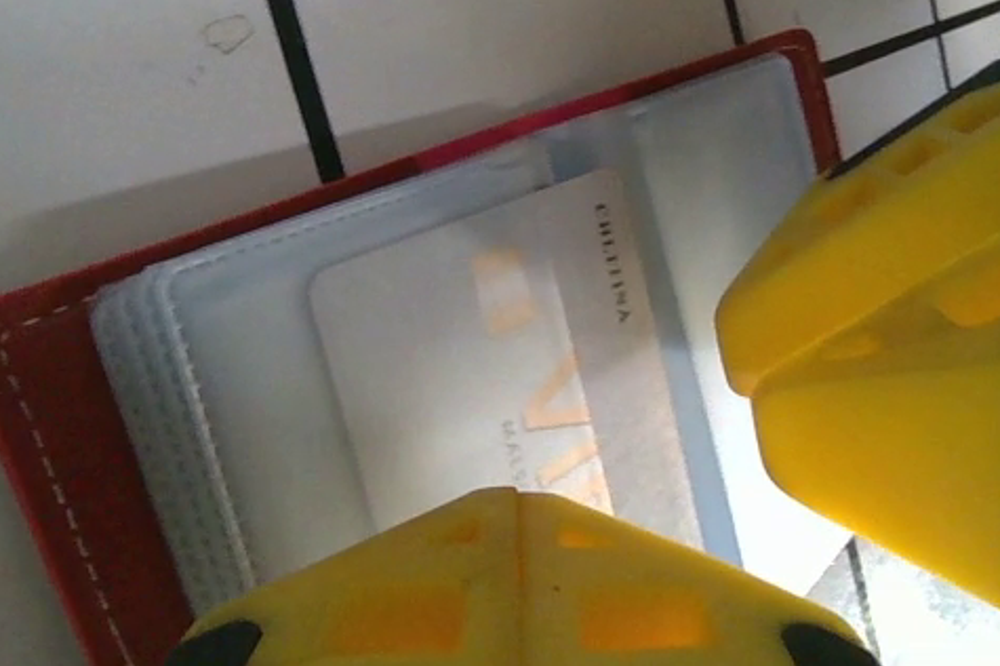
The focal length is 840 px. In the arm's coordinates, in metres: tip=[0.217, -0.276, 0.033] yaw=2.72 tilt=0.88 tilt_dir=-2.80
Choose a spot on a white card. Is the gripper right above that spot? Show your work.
White card: pixel (521, 355)
Where the gripper would land: (388, 500)
Error right in the picture ~ 0.012 m
Error up in the picture ~ 0.020 m
Picture right, in the arm's axes = (cos(yaw), sin(yaw)) = (cos(2.72), sin(2.72)) = (-0.912, 0.409)
Picture up, in the arm's axes = (-sin(yaw), cos(yaw)) = (-0.409, -0.912)
Move = error right * picture right + error up * picture up = 0.012 * (-0.912, 0.409) + 0.020 * (-0.409, -0.912) = (-0.019, -0.013) m
New position = tip + move = (0.217, -0.276) + (-0.019, -0.013) = (0.198, -0.289) m
Distance to move = sqrt((-0.019)**2 + (-0.013)**2) = 0.023 m
Lined up (within 0.02 m)? 0.023 >= 0.02, so no
